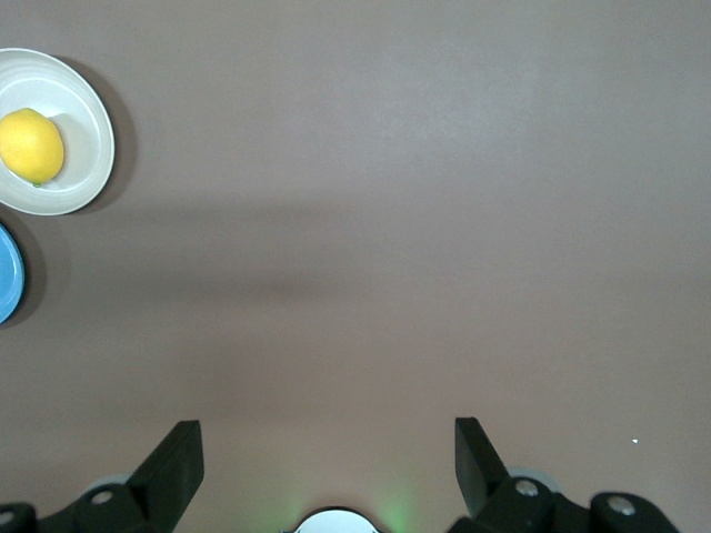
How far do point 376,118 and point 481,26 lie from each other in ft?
0.545

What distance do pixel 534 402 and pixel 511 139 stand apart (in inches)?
15.05

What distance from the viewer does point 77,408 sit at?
638 mm

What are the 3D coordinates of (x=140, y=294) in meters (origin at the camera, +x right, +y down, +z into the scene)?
(-0.304, 0.037, 0.597)

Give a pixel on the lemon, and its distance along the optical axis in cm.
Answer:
(30, 146), 49.3 cm

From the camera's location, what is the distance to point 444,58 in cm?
52.6

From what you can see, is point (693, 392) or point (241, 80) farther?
point (693, 392)

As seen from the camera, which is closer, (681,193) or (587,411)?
(681,193)

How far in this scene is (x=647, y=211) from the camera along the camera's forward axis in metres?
0.571

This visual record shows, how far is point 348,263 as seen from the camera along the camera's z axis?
0.587 metres

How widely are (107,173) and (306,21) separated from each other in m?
0.312

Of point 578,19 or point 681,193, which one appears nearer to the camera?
point 578,19

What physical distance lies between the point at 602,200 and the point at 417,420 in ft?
1.323

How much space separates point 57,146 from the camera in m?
0.516

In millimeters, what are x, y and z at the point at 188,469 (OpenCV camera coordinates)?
(-54, 64, 137)

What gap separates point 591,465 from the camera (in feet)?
2.180

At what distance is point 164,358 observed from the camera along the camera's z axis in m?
0.619

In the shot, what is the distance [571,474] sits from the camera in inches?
26.30
